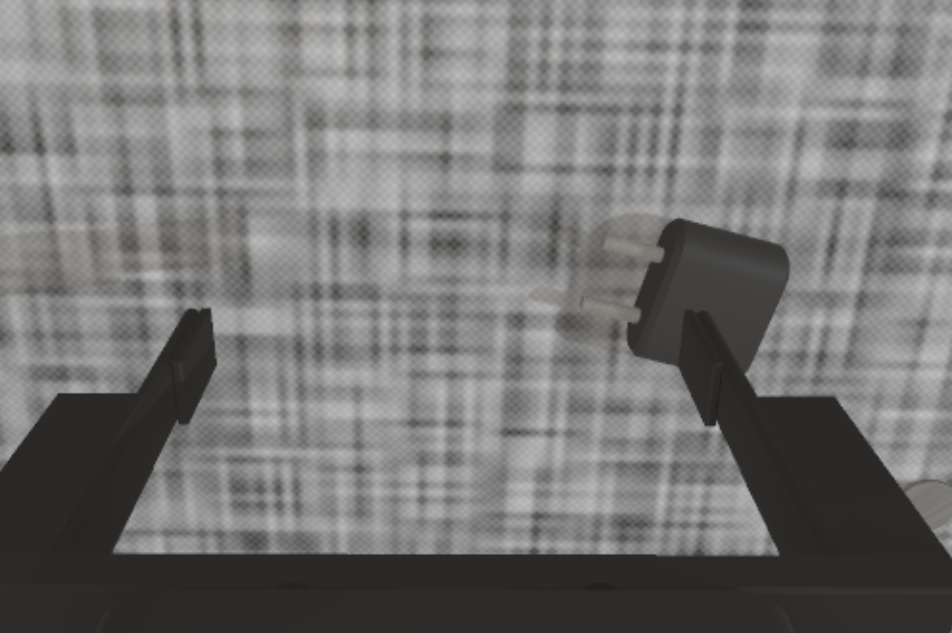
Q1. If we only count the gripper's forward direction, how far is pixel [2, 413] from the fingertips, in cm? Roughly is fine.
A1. About 8 centimeters, forward only.

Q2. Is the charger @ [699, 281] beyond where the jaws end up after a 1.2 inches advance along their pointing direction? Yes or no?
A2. yes

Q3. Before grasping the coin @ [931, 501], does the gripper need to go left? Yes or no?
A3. no

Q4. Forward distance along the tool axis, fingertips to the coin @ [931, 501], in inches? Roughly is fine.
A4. Looks like 3 inches.

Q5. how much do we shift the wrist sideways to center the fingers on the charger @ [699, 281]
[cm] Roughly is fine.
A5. My estimate is 7 centimeters right.

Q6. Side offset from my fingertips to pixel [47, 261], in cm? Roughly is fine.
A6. About 11 centimeters left, I think.

